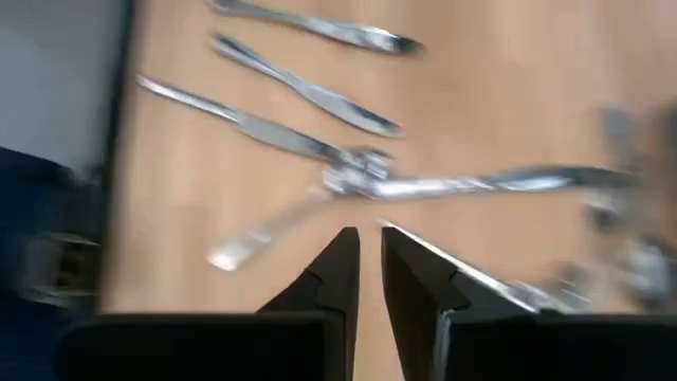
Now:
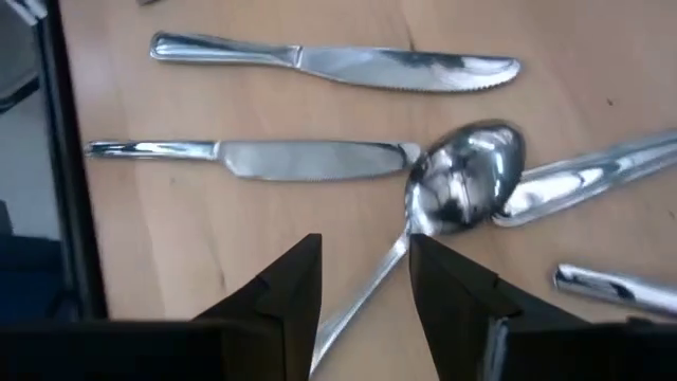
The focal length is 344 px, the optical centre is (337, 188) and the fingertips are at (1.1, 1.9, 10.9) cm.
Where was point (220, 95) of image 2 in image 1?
[245, 85]
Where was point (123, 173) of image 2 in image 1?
[159, 106]
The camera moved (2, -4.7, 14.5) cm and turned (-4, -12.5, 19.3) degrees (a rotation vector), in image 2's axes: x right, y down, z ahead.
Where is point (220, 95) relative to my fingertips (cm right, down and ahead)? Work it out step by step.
Match in image 1: (245, 85)
Lens distortion: small
With the camera's turn undone = (245, 85) rotated by (4, 12.5, -19.3) degrees = (288, 87)
Parallax in x = 288 - 220 = 68 px
Pixels from centre = 288 - 337 = -49 px
Depth = (focal length * move right - pixels from centre * move ahead) / parallax = (344 * 2 - (-49) * 14.5) / 68 = (688 - (-710.5)) / 68 = 1398.5 / 68 = 20.6 cm
Right of the camera = (x - centre x) * depth / focal length = (220 - 337) * 20.6 / 344 = -7.0 cm
Down from the camera = (y - centre y) * depth / focal length = (95 - 188) * 20.6 / 344 = -5.6 cm
From the fingertips = (right, down, depth) - fingertips = (-7.0, -5.6, 20.6) - (1.1, 1.9, 10.9) = (-8.1, -7.5, 9.7) cm
Would the fingertips close on that exact spot? no
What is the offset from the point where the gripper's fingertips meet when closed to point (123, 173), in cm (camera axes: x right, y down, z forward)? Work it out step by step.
Match in image 1: (159, 106)
Lens distortion: small
With the camera's turn undone = (159, 106) rotated by (4, 12.5, -19.3) degrees = (224, 136)
Parallax in x = 224 - 123 = 101 px
Pixels from centre = 224 - 337 = -113 px
Depth = (focal length * move right - pixels from centre * move ahead) / parallax = (344 * 2 - (-113) * 14.5) / 101 = (688 - (-1638.5)) / 101 = 2326.5 / 101 = 23.0 cm
Right of the camera ≈ -14.5 cm
Down from the camera ≈ -1.0 cm
From the fingertips = (right, down, depth) - fingertips = (-14.5, -1.0, 23.0) - (1.1, 1.9, 10.9) = (-15.6, -2.9, 12.1) cm
Would the fingertips close on that exact spot? no
